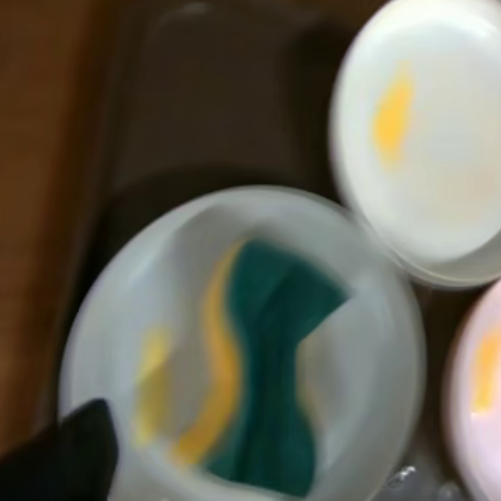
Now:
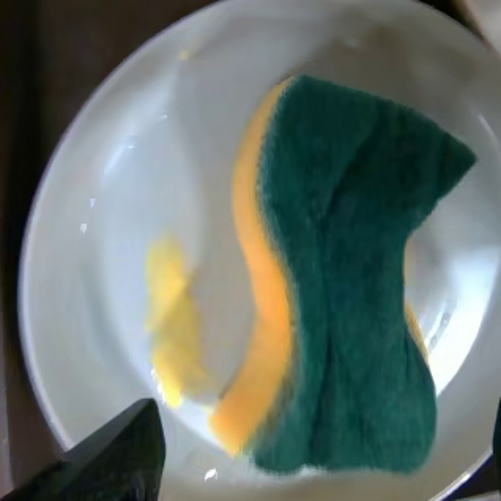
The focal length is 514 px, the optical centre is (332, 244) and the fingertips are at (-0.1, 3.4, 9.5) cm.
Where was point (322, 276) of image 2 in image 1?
[253, 357]
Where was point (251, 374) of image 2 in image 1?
[203, 419]
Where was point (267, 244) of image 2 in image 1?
[224, 332]
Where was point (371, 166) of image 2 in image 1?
[289, 292]
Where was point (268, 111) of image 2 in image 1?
[230, 256]
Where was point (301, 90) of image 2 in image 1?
[249, 247]
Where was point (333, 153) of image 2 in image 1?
[263, 285]
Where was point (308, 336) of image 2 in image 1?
[244, 390]
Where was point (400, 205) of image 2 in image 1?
[299, 319]
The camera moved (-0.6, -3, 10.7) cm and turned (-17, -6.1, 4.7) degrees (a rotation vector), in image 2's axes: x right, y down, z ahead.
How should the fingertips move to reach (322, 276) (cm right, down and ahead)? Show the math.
In image 1: (253, 357)
Lens distortion: small
Corrected for the turn = (253, 357) rotated by (17, 6.1, -4.7) degrees = (313, 206)
Parallax in y = 206 - 276 = -70 px
Pixels from centre = 206 - 244 = -38 px
Depth = (focal length × move down - pixels from centre × move ahead) / parallax = (514 × (-3) - (-38) × 10.7) / (-70) = (-1542 - (-406.6)) / (-70) = -1135.4 / (-70) = 16.2 cm
Right of the camera = (x - centre x) × depth / focal length = (322 - 332) × 16.2 / 514 = -0.3 cm
Down from the camera = (y - centre y) × depth / focal length = (276 - 244) × 16.2 / 514 = 1.0 cm
From the fingertips = (right, down, depth) - fingertips = (-0.3, 1.0, 16.2) - (-0.1, 3.4, 9.5) = (-0.2, -2.4, 6.7) cm
Between the fingers? no
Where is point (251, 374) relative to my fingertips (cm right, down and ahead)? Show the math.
In image 1: (203, 419)
Lens distortion: small
Corrected for the turn = (203, 419) rotated by (17, 6.1, -4.7) degrees = (273, 265)
Parallax in y = 265 - 374 = -109 px
Pixels from centre = 265 - 244 = 21 px
Depth = (focal length × move down - pixels from centre × move ahead) / parallax = (514 × (-3) - 21 × 10.7) / (-109) = (-1542 - 224.7) / (-109) = -1766.7 / (-109) = 16.2 cm
Right of the camera = (x - centre x) × depth / focal length = (251 - 332) × 16.2 / 514 = -2.6 cm
Down from the camera = (y - centre y) × depth / focal length = (374 - 244) × 16.2 / 514 = 4.1 cm
From the fingertips = (right, down, depth) - fingertips = (-2.6, 4.1, 16.2) - (-0.1, 3.4, 9.5) = (-2.5, 0.7, 6.7) cm
Between the fingers? no
